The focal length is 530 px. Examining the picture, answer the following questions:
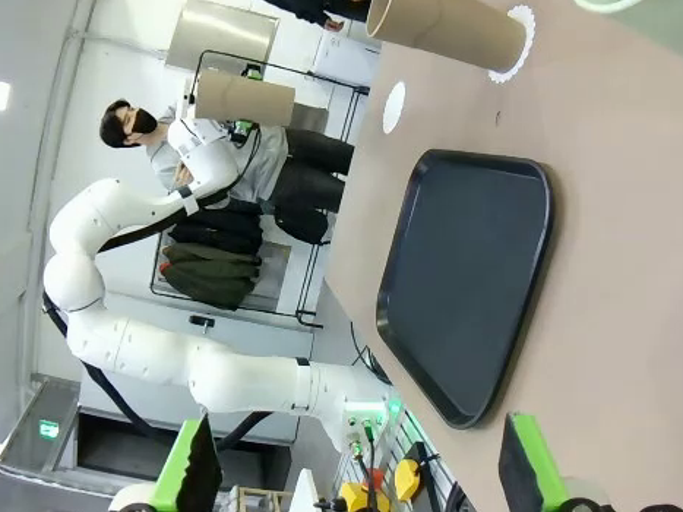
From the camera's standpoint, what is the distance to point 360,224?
975 millimetres

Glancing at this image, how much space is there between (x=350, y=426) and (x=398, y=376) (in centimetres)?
37.2

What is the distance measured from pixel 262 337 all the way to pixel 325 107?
2.056m

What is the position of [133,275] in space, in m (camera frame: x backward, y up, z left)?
(-4.212, -0.154, 1.731)

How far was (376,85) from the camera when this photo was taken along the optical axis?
3.469ft

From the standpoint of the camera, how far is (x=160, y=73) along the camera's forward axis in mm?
3909

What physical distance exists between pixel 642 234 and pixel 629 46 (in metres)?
0.160

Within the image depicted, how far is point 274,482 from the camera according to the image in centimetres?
490.2

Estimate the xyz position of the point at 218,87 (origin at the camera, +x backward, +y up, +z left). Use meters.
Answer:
(-0.829, 0.278, 0.201)

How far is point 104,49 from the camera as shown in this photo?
3.746 meters

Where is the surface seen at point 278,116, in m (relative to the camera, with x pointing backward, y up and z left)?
(-0.867, 0.234, 0.105)

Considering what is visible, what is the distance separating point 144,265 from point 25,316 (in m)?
1.121

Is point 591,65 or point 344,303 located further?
point 344,303

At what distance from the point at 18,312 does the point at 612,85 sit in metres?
4.392

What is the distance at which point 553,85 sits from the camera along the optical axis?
459 mm

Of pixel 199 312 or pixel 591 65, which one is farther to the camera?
pixel 199 312

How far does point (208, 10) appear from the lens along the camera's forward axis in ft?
12.766

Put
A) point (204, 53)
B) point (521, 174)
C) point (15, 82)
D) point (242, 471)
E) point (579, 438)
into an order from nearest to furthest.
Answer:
point (579, 438), point (521, 174), point (15, 82), point (204, 53), point (242, 471)

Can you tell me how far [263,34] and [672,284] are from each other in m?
4.268

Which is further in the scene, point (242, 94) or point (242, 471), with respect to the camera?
point (242, 471)

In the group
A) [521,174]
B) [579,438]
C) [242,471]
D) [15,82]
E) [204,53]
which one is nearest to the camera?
[579,438]

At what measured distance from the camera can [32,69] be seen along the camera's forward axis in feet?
9.995

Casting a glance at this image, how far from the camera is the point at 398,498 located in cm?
82.2
